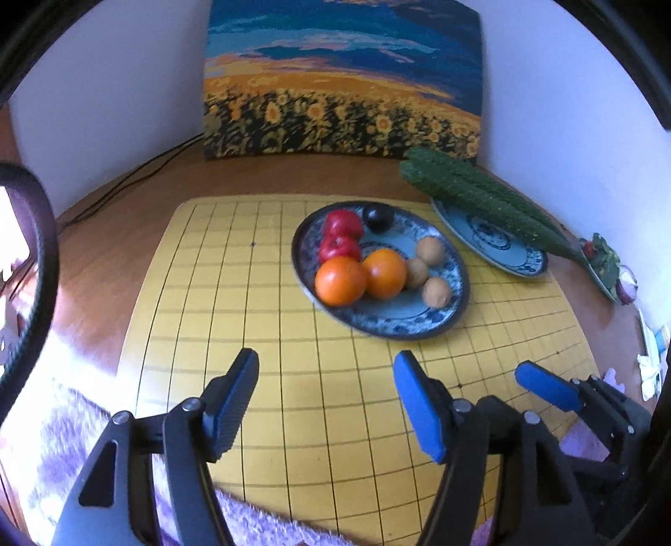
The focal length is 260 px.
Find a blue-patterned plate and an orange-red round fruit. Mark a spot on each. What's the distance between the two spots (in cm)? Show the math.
Blue-patterned plate: at (404, 317), depth ≈ 17.4 cm
Orange-red round fruit: at (341, 277), depth ≈ 14.8 cm
Gap in the image plane ≈ 5.4 cm
Depth gap = 17.4 − 14.8 = 2.6 cm
Distance = √(gap in the image plane² + depth gap²) = √(5.4² + 2.6²) = 6.0 cm
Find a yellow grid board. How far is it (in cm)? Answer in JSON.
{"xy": [327, 452], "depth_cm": 11.8}
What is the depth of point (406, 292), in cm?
18.9
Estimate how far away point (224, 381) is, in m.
0.086
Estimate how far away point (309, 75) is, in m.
0.279
